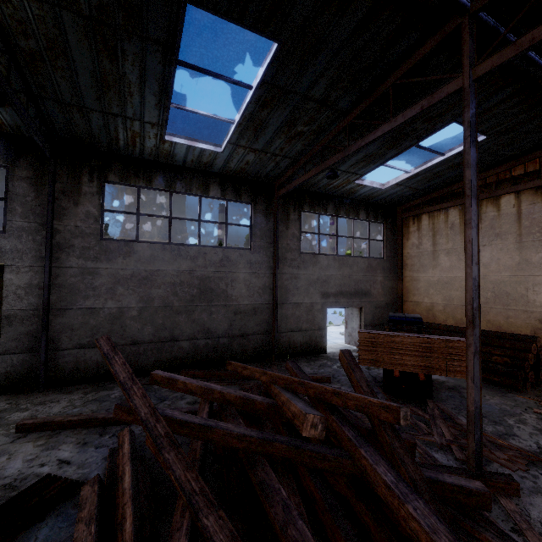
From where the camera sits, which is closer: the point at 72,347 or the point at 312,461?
the point at 312,461

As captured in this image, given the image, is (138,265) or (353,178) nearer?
(138,265)

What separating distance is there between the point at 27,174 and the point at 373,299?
1523 cm

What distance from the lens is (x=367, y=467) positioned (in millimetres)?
3346

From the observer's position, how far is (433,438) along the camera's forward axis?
5914mm

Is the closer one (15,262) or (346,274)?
(15,262)

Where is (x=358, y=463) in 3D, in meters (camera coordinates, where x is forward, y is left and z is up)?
(3.53, -1.14, -2.51)

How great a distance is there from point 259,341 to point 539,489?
8.74m

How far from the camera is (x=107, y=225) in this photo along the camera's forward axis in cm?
2800

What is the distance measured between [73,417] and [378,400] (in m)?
6.86

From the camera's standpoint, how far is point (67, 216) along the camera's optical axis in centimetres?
885

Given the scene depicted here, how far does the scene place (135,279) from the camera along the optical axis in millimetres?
9680

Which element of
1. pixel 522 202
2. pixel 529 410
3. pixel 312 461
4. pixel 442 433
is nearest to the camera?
pixel 312 461

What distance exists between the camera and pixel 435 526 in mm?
2449

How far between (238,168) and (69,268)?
22.6ft

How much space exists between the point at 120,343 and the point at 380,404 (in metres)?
8.79

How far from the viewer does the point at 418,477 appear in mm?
3238

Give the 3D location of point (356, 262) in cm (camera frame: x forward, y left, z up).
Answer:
(1427, -452, 42)

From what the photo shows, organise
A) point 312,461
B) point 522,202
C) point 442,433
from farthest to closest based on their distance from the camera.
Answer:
1. point 522,202
2. point 442,433
3. point 312,461

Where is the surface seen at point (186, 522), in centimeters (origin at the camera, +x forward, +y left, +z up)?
(297, 92, -276)

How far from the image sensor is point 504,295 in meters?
11.2

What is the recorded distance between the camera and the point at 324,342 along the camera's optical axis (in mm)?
13219

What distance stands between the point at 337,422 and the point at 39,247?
985 centimetres
